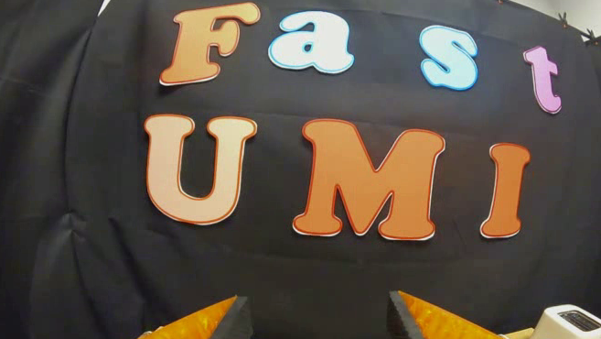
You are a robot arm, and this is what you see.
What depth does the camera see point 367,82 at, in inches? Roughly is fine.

Approx. 27 in.

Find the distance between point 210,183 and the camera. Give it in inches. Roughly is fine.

Approx. 26 in.

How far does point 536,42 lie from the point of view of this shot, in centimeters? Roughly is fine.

Approx. 72 cm.

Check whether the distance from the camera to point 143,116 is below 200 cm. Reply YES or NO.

YES.

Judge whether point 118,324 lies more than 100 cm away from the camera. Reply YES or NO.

NO.

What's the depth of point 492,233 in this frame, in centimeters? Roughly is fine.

Approx. 63 cm.

